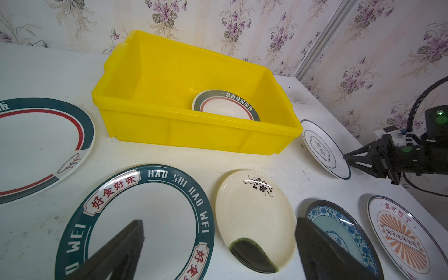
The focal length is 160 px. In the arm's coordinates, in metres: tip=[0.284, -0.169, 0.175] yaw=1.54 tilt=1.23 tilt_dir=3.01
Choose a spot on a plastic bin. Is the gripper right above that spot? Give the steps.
Plastic bin: at (194, 135)
Spot straight below the gripper: (185, 265)
Gap right in the image ≈ -0.015 m, after correcting for the viewing angle (in raw pixels, the point is right of the landing spot)
Gap up in the image ≈ 0.177 m
Image right, in the arm's axes = (cos(yaw), sin(yaw)) = (cos(1.54), sin(1.54)) = (0.031, 1.000)
Image up, in the arm's axes = (-sin(yaw), cos(yaw)) = (-1.000, 0.031)
Move = gap right × image right + gap up × image up = -0.015 × (0.031, 1.000) + 0.177 × (-1.000, 0.031) = (-0.177, -0.010) m
Goal = tip + move = (0.284, -0.169) + (-0.177, -0.010) = (0.107, -0.179) m
Length of the move = √((-0.177)² + (-0.010)²) = 0.177 m
Lined up (within 0.02 m)? 0.177 ≥ 0.02, so no
